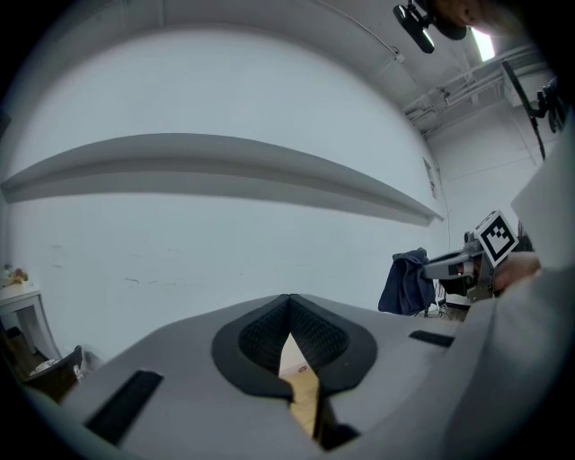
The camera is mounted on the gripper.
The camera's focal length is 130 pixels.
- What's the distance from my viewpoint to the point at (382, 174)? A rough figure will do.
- About 615 mm
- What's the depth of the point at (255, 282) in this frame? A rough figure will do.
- About 508 mm
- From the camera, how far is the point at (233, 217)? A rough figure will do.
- About 492 mm
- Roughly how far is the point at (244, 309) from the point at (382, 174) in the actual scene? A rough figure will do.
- About 831 mm
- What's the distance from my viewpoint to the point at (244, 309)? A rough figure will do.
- About 82 mm
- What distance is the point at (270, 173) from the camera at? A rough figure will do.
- About 551 mm
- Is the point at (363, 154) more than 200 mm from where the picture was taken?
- Yes
